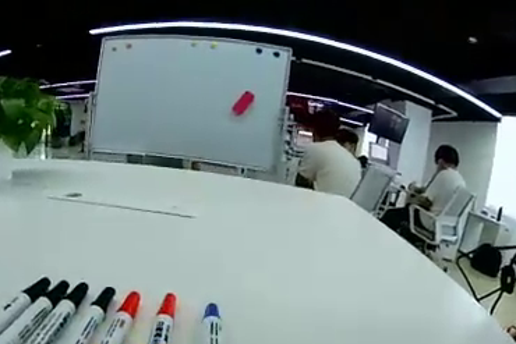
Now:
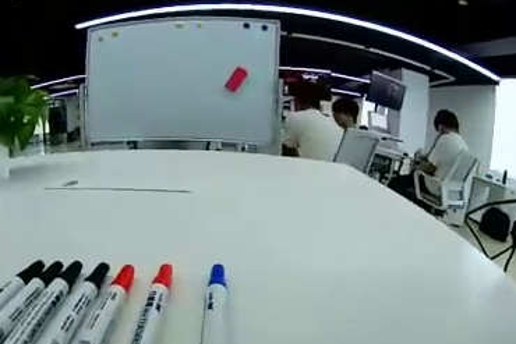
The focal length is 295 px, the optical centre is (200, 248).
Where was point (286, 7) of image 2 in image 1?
[299, 33]
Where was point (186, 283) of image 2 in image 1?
[190, 314]
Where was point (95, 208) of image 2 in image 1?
[99, 225]
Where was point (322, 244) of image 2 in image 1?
[319, 282]
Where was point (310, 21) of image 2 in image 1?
[320, 48]
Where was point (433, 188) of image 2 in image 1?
[427, 223]
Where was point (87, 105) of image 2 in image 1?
[94, 113]
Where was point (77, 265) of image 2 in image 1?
[83, 287]
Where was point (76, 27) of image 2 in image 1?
[90, 32]
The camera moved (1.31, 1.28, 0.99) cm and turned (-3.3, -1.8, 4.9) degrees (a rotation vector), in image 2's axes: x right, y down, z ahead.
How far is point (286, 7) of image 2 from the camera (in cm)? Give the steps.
Match in image 1: (299, 33)
Lens distortion: too large to triangulate
Estimated depth ≈ 275.0 cm
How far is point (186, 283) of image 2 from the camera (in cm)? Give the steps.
Match in image 1: (190, 314)
Lens distortion: small
Corrected for the turn = (190, 314) rotated by (3.3, 1.8, -4.9) degrees = (204, 297)
Disparity in x = 204 − 186 = 18 px
Pixels from centre = 204 − 200 = 4 px
Depth = (focal length × move right − pixels from centre × move ahead) ÷ disparity = (295 × 1.31 − 4 × 0.99) ÷ 18 = (386.45 − 3.96) ÷ 18 = 382.49 ÷ 18 = 21.2 cm
